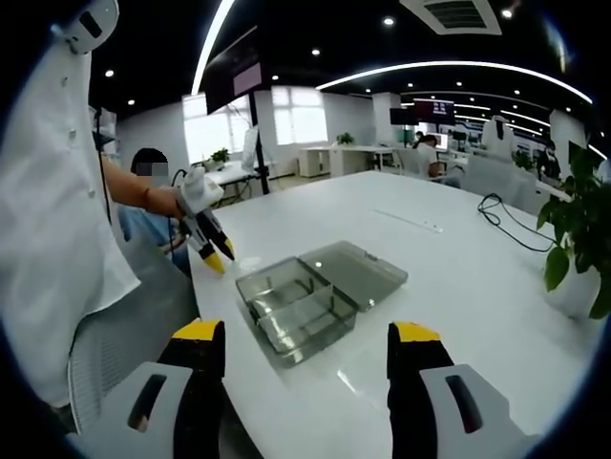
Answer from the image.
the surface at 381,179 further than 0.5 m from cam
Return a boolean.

true

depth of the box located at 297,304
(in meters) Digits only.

0.247

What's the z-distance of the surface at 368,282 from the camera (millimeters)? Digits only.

298

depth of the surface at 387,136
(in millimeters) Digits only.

5132

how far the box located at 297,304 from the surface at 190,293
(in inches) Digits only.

9.9

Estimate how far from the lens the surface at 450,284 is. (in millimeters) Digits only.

290

